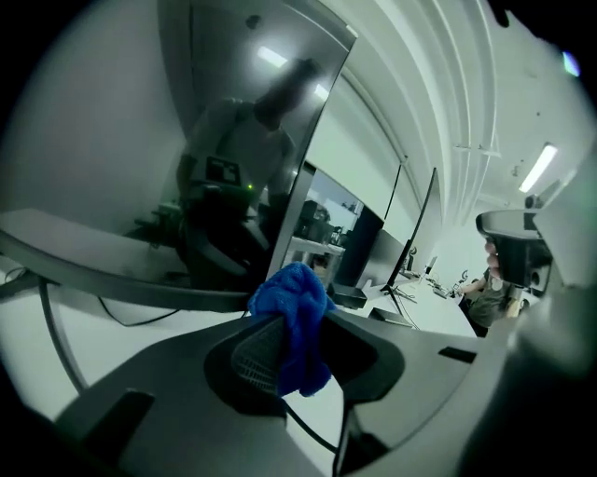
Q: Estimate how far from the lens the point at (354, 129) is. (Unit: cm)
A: Its depth is about 60.6 centimetres.
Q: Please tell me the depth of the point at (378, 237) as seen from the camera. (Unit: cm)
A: That's 43.7 centimetres.
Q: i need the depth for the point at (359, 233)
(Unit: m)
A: About 0.904 metres from the camera.
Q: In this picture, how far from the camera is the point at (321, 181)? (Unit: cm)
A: The point at (321, 181) sits about 62.0 centimetres away.
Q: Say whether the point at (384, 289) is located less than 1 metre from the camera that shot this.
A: yes
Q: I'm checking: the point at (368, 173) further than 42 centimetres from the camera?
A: yes
